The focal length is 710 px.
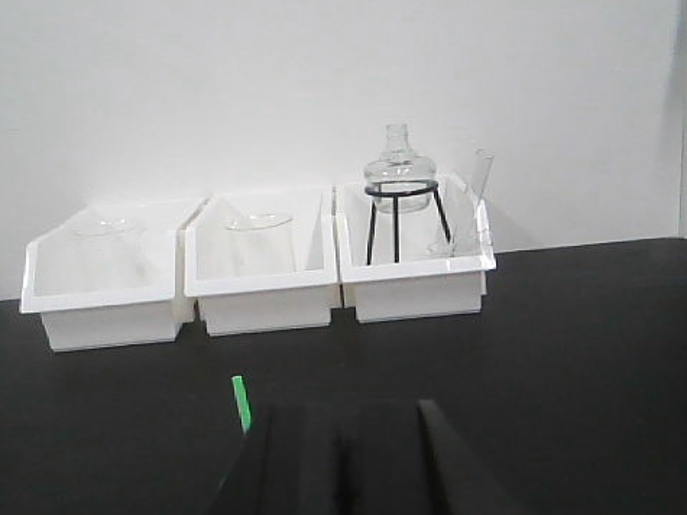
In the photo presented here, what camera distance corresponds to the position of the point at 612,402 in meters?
0.55

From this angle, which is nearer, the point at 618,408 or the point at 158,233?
the point at 618,408

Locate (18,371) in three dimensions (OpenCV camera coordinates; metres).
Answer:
(-0.322, 0.113, 0.712)

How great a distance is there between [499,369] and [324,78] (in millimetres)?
445

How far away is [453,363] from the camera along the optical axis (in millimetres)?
635

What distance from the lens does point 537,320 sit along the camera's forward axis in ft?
2.34

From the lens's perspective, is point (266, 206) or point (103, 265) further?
point (266, 206)

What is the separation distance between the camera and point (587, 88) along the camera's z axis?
2.933ft

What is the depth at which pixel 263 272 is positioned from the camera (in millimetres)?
794

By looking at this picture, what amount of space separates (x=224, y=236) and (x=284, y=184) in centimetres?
16.2

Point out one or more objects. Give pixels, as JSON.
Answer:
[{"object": "green spoon", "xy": [242, 405]}]

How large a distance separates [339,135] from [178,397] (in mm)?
420

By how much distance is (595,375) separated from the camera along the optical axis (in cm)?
59.1

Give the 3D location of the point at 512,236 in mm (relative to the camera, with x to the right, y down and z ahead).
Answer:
(223, -27, 947)

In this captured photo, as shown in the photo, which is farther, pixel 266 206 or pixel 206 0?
pixel 266 206

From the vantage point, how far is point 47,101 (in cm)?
88.9

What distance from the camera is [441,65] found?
0.88 m

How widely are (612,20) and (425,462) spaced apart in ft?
2.93
